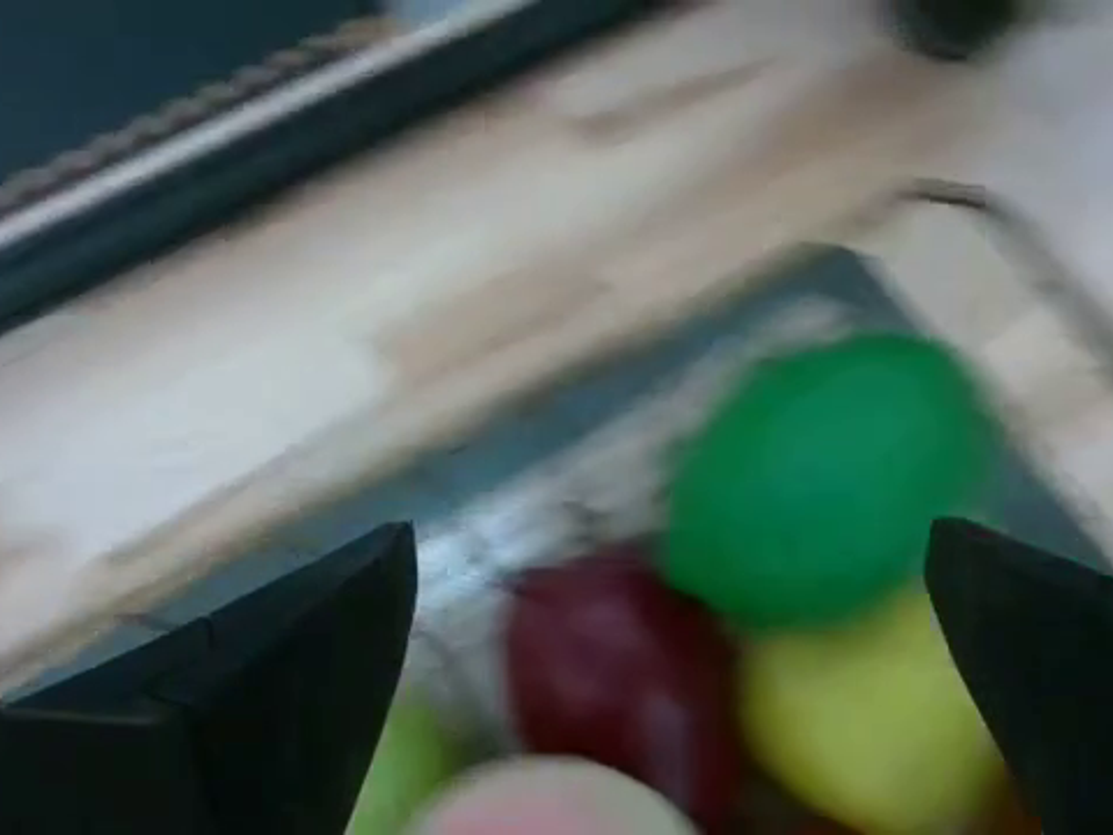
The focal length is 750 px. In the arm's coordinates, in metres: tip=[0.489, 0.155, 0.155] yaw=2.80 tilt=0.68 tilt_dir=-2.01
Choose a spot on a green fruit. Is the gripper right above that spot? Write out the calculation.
Green fruit: at (826, 474)
Spot straight below the gripper: (615, 611)
Offset right in the image ≈ 0.043 m
Offset up in the image ≈ 0.026 m
Image right, in the arm's axes = (cos(yaw), sin(yaw)) = (cos(2.80), sin(2.80)) = (-0.942, 0.335)
Image up, in the arm's axes = (-sin(yaw), cos(yaw)) = (-0.335, -0.942)
Move = offset right × image right + offset up × image up = 0.043 × (-0.942, 0.335) + 0.026 × (-0.335, -0.942) = (-0.049, -0.010) m
Goal = tip + move = (0.489, 0.155) + (-0.049, -0.010) = (0.440, 0.145) m
Distance to move = √((-0.049)² + (-0.010)²) = 0.050 m
Lined up (within 0.02 m)? 0.050 ≥ 0.02, so no
